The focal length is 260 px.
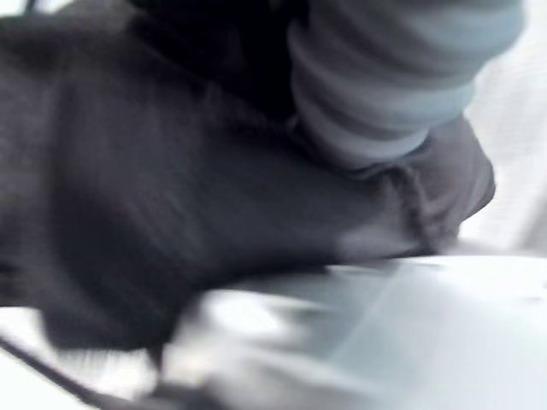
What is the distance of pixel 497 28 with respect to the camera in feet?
0.323

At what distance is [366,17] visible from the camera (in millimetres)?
101

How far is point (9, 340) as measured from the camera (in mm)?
170

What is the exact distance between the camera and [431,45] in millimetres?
102

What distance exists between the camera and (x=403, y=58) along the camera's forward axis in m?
0.108
